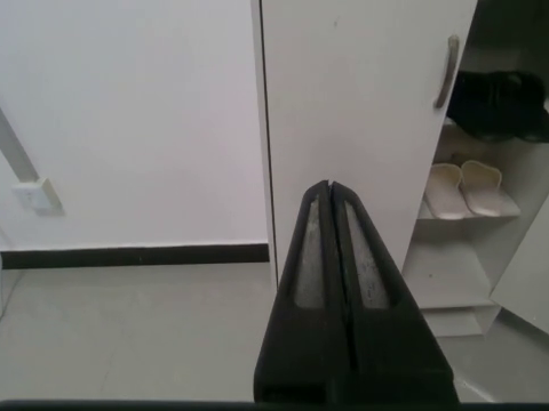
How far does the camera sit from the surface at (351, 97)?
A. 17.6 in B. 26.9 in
A
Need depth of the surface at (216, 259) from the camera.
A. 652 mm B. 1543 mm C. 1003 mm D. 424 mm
C
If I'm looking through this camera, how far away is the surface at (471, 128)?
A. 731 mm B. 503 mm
B
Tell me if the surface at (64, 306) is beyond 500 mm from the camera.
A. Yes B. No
A
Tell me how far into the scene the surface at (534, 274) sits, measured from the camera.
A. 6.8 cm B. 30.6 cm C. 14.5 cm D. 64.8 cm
D
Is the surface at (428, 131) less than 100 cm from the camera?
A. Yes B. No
A
